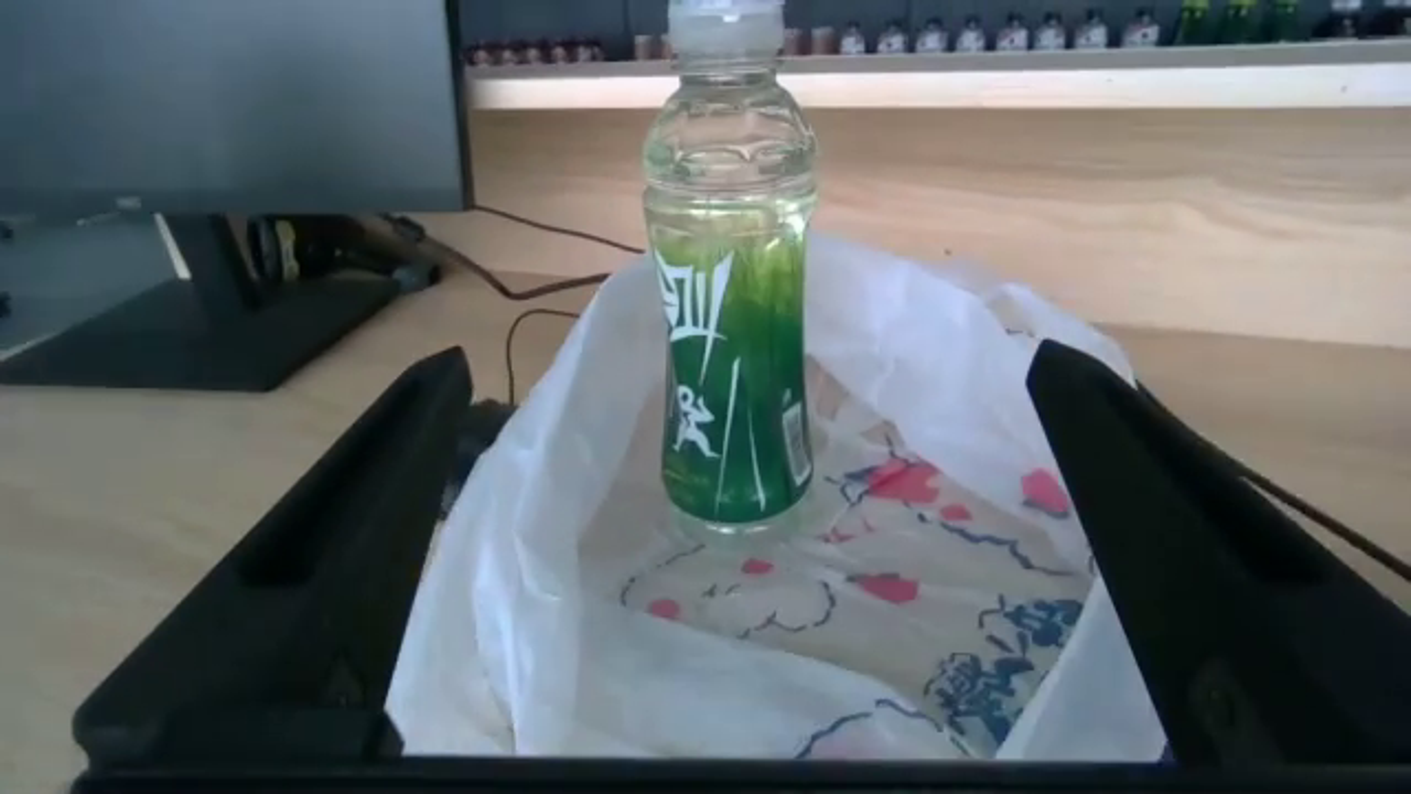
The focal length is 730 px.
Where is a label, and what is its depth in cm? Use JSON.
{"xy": [737, 453], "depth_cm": 30.4}
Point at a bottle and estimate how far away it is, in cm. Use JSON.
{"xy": [728, 153], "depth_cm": 24.6}
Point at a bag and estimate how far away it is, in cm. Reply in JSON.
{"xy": [905, 636], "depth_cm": 28.0}
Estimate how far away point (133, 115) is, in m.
0.510
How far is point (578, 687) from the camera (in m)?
0.242
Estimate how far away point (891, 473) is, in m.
0.370
